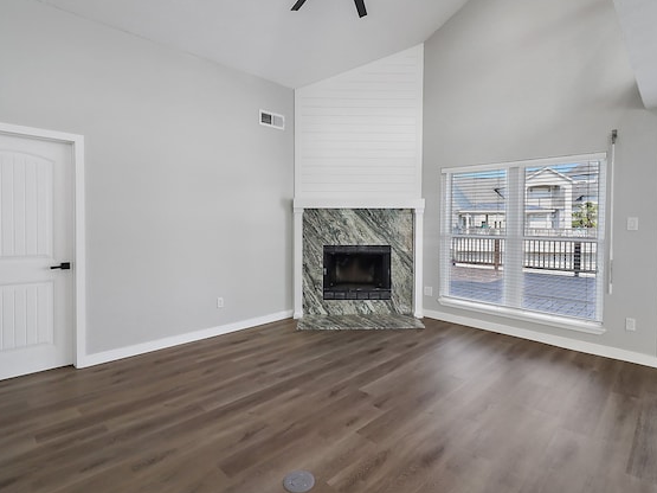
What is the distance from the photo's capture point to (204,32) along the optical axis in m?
3.82

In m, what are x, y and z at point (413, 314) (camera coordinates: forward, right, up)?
(5.21, 1.24, -0.98)

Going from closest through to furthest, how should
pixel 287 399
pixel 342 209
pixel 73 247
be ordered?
1. pixel 287 399
2. pixel 73 247
3. pixel 342 209

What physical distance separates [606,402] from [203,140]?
461cm

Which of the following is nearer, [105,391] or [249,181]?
[105,391]

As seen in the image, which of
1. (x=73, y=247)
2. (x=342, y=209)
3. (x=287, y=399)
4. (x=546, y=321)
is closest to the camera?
(x=287, y=399)

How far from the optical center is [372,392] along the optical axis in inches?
115

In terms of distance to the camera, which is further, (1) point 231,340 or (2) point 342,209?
(2) point 342,209

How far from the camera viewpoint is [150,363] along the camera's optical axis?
355 cm

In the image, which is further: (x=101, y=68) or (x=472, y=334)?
(x=472, y=334)

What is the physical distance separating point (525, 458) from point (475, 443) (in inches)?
10.7

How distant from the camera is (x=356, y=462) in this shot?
6.77 feet

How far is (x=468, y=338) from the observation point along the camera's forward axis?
14.2 ft

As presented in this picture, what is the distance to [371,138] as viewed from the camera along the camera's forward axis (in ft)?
17.0

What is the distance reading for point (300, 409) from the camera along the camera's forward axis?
2.67 m

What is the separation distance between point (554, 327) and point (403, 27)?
4.09 metres

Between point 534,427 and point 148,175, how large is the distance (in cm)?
407

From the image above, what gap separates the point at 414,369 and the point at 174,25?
4146 millimetres

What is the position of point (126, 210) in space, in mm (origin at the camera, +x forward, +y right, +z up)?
(3676, -2058, 369)

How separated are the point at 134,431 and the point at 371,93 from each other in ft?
15.7

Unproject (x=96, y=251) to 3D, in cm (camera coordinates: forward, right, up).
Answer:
(351, -225, -5)

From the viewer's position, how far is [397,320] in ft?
16.2

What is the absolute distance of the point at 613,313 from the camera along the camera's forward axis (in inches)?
146
